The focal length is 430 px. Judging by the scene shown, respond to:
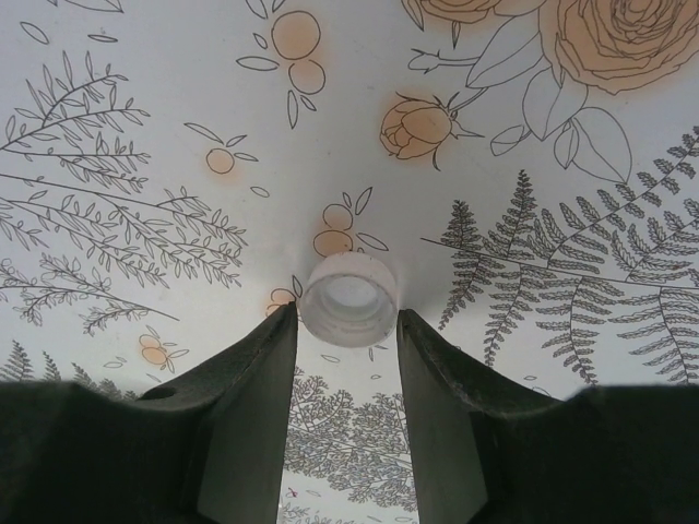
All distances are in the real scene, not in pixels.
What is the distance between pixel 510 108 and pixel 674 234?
6.4 cm

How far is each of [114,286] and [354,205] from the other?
9.7 centimetres

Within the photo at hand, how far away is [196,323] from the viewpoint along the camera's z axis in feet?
0.541

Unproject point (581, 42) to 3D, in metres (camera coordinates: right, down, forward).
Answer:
(0.055, -0.053, 0.102)

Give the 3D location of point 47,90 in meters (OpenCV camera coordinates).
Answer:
(-0.088, -0.049, 0.123)

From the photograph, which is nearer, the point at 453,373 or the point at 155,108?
the point at 453,373

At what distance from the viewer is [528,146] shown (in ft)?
0.383

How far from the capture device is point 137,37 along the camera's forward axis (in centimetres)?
11.3

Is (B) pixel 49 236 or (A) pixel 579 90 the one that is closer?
(A) pixel 579 90

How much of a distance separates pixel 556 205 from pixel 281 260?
0.087 m

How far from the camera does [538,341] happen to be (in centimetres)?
15.1

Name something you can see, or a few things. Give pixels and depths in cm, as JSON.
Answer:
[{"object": "white cap", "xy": [351, 297], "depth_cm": 14.4}]

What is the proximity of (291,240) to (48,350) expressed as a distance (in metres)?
0.127

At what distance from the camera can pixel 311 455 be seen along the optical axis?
0.201 meters

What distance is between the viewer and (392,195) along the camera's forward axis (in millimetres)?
129

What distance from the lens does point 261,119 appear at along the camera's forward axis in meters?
0.121

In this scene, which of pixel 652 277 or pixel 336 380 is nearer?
pixel 652 277

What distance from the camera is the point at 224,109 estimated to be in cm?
12.0
